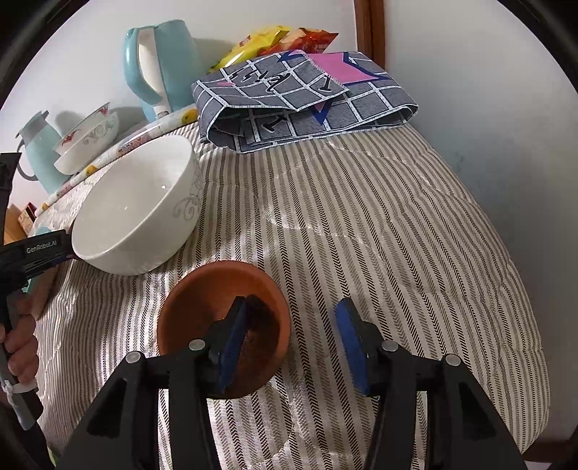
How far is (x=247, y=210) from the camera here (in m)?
0.173

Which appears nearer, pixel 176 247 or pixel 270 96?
pixel 176 247

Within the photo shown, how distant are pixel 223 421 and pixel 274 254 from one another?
0.112 m

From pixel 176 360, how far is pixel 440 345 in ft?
0.445

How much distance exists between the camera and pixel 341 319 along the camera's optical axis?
0.338 feet

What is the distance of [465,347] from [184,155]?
0.233m

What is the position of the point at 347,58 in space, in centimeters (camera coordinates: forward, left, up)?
(22.7, -7.7, 26.9)

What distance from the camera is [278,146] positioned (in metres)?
0.217

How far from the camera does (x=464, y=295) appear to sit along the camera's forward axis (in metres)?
0.116

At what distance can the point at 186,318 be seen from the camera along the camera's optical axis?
0.363ft

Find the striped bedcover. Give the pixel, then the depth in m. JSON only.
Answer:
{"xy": [379, 235], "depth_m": 0.147}

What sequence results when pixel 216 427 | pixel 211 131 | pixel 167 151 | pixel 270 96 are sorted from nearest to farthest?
pixel 216 427, pixel 167 151, pixel 211 131, pixel 270 96

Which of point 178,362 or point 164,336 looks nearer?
point 178,362

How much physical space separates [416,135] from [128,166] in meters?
0.316

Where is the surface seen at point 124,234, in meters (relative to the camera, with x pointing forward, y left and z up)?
(0.154, 0.149, 0.010)

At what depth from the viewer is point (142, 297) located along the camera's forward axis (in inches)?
5.60

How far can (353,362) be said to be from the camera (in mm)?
76

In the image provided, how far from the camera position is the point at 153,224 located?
104mm
